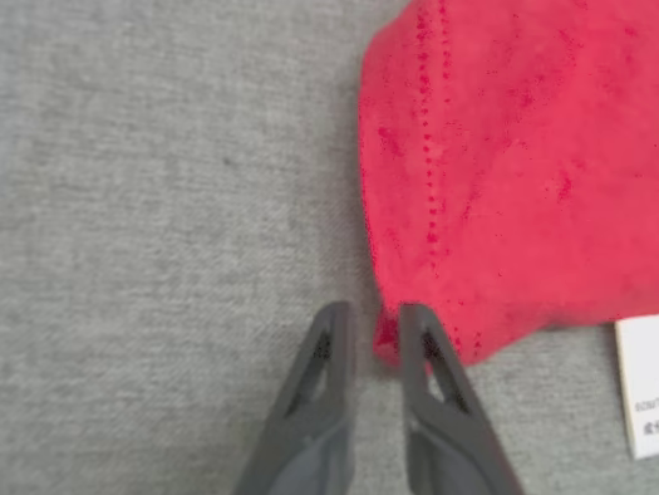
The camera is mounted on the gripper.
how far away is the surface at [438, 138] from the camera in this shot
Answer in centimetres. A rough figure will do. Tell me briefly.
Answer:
Maybe 12 centimetres.
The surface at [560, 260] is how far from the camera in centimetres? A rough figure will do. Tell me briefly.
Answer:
Looks like 13 centimetres.
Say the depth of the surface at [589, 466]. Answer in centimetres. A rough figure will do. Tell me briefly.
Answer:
It's about 13 centimetres away.
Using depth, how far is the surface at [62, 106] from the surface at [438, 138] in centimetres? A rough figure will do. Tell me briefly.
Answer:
Close to 7 centimetres.
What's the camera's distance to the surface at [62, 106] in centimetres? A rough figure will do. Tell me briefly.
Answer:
Roughly 12 centimetres from the viewpoint.
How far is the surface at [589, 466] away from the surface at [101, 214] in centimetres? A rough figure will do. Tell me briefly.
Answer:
My estimate is 11 centimetres.
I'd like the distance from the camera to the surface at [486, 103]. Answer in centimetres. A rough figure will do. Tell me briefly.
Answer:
I'd estimate 13 centimetres.
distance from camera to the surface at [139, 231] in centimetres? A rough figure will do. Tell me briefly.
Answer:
It's about 11 centimetres away.
